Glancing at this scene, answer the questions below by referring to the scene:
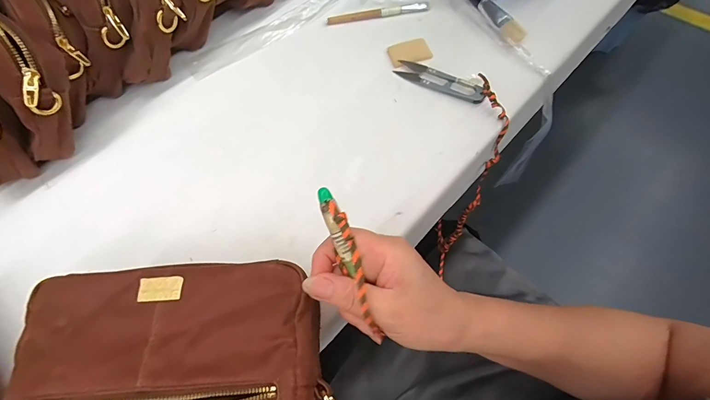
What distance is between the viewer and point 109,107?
40.7 cm

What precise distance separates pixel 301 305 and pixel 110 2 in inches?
13.78

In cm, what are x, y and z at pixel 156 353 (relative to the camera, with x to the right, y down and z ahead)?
(-11.9, 9.2, 21.3)

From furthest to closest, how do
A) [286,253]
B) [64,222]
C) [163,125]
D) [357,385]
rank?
[357,385]
[163,125]
[64,222]
[286,253]

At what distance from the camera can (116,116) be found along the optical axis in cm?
40.2

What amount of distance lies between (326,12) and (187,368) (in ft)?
1.447

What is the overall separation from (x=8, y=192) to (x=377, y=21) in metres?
0.454

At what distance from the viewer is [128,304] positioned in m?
0.228

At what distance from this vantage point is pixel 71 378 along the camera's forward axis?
201mm

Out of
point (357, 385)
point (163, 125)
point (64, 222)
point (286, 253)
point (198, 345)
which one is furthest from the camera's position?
point (357, 385)

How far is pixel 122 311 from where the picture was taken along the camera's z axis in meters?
0.225

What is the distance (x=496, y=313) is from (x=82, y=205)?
0.398 m

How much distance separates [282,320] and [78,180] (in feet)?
0.958

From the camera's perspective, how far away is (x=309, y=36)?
0.445 meters

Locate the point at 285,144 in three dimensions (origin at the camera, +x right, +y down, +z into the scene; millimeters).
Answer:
(-73, -58, 372)

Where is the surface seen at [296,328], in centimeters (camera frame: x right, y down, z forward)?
(-3.9, 8.6, 23.8)

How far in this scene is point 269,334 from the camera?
22.8 cm

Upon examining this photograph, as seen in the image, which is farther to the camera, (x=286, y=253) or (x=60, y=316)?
(x=286, y=253)

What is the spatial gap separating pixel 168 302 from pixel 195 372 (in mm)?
49

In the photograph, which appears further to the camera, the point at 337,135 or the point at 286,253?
the point at 337,135

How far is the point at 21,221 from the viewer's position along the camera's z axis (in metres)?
0.346

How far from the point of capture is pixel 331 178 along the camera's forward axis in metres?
0.342

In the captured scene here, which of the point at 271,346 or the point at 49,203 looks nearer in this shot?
the point at 271,346
